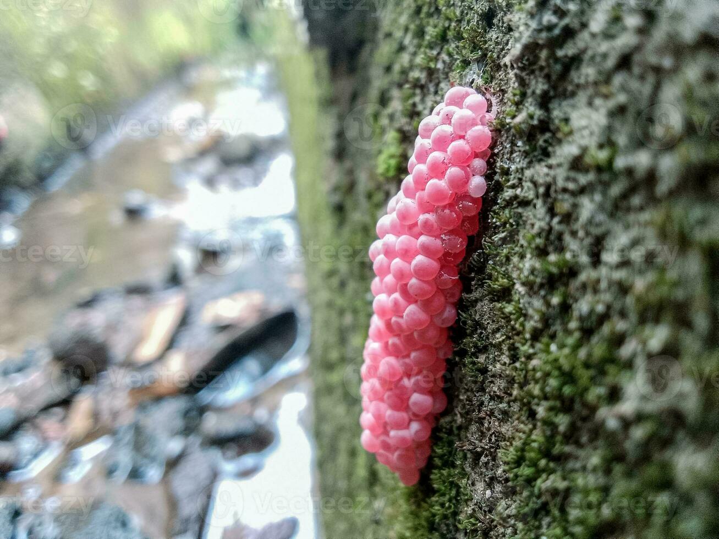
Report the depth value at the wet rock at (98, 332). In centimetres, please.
roughly 104.8 centimetres
